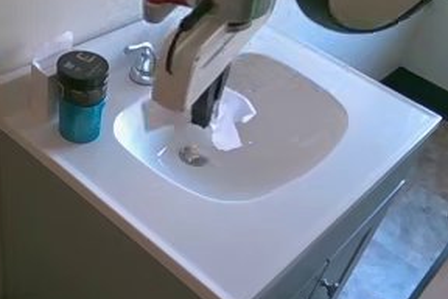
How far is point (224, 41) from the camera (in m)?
0.602
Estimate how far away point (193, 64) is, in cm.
55.0
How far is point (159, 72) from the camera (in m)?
0.566
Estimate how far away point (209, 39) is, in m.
0.555
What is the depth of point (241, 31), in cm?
62.7
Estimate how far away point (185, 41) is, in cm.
54.4
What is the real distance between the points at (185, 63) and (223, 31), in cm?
5.8
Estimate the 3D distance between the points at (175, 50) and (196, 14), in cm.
4.0
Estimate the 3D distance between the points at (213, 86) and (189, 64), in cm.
12.0
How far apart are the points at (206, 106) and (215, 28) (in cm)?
13.6
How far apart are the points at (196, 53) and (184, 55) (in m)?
0.011
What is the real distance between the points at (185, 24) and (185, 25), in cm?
0.2
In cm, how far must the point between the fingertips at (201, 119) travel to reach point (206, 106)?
4.0
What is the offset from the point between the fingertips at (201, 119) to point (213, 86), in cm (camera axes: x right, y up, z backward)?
0.8, 3.1, 6.1
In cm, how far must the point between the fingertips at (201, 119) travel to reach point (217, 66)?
12.0
